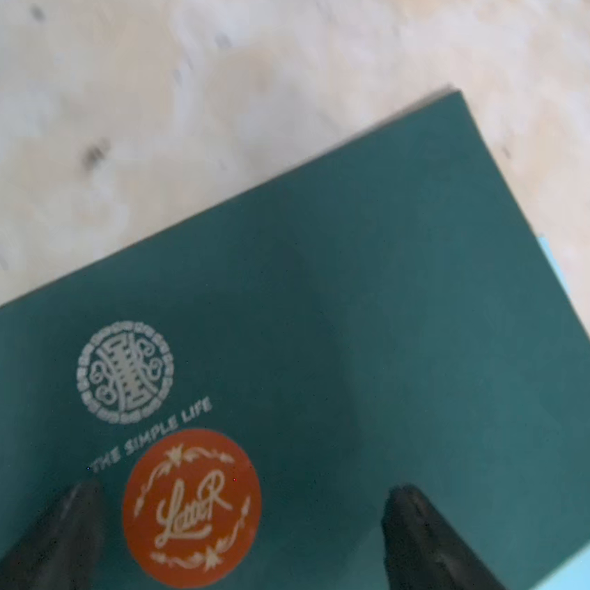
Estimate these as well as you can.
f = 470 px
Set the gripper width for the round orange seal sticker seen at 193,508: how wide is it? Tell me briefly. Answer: Around 0.027 metres, I'd say.
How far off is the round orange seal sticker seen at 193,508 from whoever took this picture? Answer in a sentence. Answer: Its depth is about 0.094 metres.
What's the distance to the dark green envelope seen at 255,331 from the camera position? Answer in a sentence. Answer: I'd say 0.105 metres.
